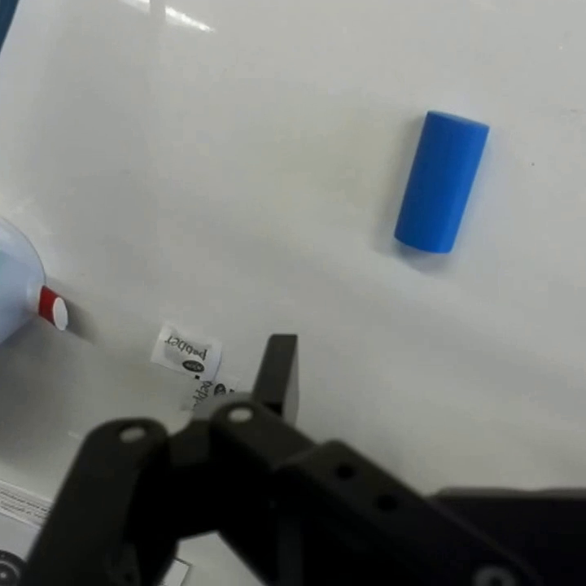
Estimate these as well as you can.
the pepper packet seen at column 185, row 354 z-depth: 35 cm
